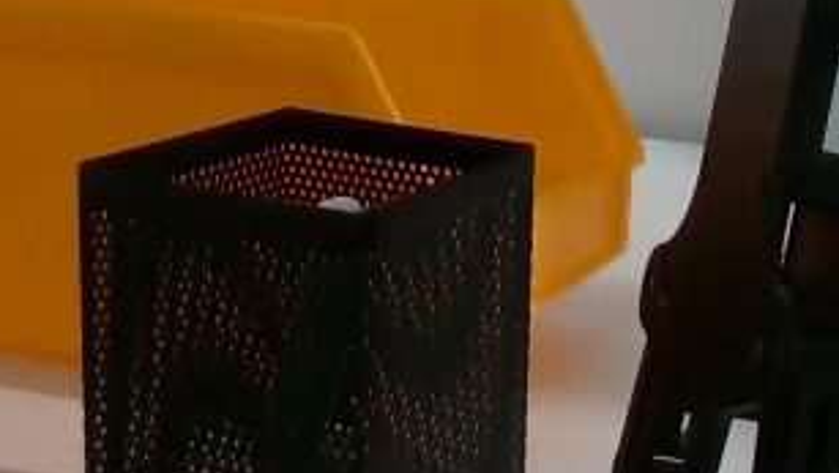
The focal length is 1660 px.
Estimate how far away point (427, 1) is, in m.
0.597
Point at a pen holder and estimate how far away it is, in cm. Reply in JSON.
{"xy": [307, 441], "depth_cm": 33.4}
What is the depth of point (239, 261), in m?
0.333
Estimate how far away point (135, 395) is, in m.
0.351
